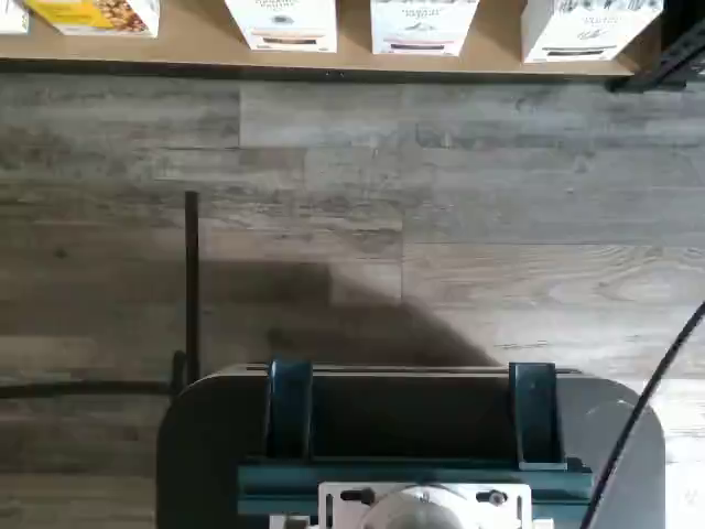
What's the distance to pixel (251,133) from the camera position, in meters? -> 1.000 m from the camera.
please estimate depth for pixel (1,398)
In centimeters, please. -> About 100.4 cm.
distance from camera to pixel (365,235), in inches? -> 39.1 in or so.
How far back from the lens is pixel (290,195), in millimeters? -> It's 998 mm away.
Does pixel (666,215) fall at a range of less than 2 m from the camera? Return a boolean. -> true
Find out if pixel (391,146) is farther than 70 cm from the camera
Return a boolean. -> true
